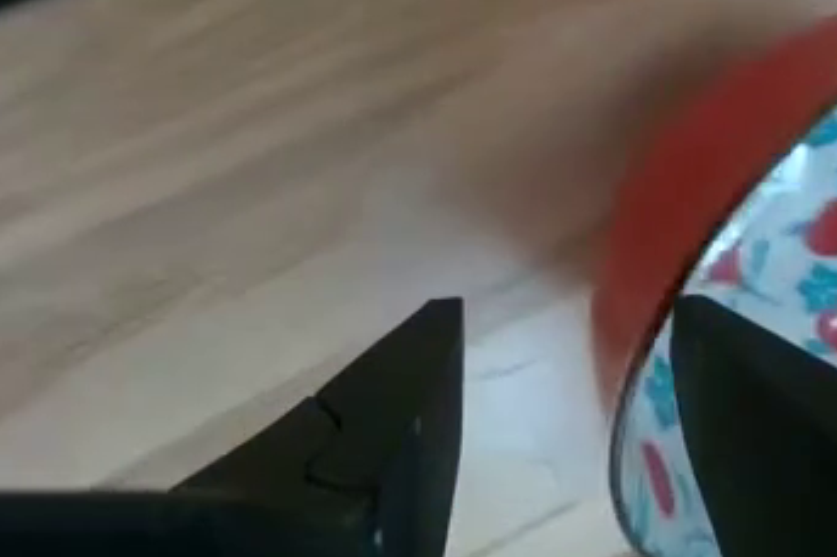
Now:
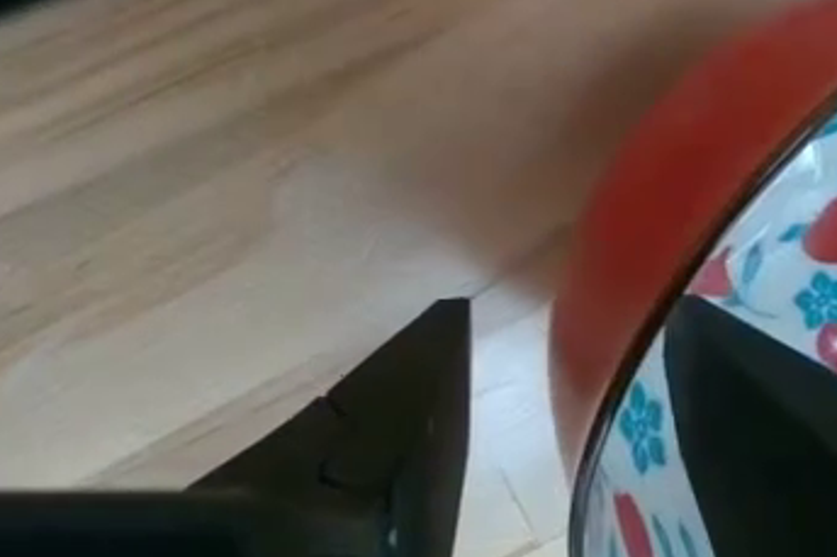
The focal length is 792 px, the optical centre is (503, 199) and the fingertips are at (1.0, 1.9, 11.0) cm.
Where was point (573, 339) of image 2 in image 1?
[609, 312]
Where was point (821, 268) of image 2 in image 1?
[819, 260]
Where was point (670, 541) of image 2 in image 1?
[684, 486]
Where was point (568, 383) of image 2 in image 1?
[604, 350]
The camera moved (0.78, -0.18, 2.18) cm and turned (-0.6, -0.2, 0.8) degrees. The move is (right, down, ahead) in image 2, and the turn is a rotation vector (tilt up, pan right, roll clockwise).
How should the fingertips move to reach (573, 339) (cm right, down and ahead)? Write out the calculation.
Same point in image 1: (609, 312)
Lens distortion: small
With the camera's turn undone = (609, 312) rotated by (0.6, 0.2, -0.8) degrees = (613, 302)
Parallax in x = 613 - 573 = 40 px
Pixels from centre = 613 - 503 = 110 px
Depth = (focal length * move right - pixels from centre * move ahead) / parallax = (792 * 0.78 - 110 * 2.18) / 40 = (617.76 - 239.8) / 40 = 377.96 / 40 = 9.4 cm
Right of the camera = (x - centre x) * depth / focal length = (573 - 503) * 9.4 / 792 = 0.8 cm
Down from the camera = (y - centre y) * depth / focal length = (339 - 199) * 9.4 / 792 = 1.7 cm
Offset = (right, down, depth) - fingertips = (0.8, 1.7, 9.4) - (1.0, 1.9, 11.0) = (-0.2, -0.2, -1.6) cm
Would the fingertips close on that exact spot? yes
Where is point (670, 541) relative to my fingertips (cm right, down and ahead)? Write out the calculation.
Same point in image 1: (684, 486)
Lens distortion: small
With the camera's turn undone = (684, 486) rotated by (0.6, 0.2, -0.8) degrees = (690, 474)
Parallax in y = 474 - 541 = -67 px
Pixels from centre = 474 - 199 = 275 px
Depth = (focal length * move down - pixels from centre * move ahead) / parallax = (792 * (-0.18) - 275 * 2.18) / (-67) = (-142.56 - 599.5) / (-67) = -742.06 / (-67) = 11.1 cm
Right of the camera = (x - centre x) * depth / focal length = (670 - 503) * 11.1 / 792 = 2.3 cm
Down from the camera = (y - centre y) * depth / focal length = (541 - 199) * 11.1 / 792 = 4.8 cm
Offset = (right, down, depth) - fingertips = (2.3, 4.8, 11.1) - (1.0, 1.9, 11.0) = (1.3, 2.9, 0.1) cm
Would the fingertips close on that exact spot? no
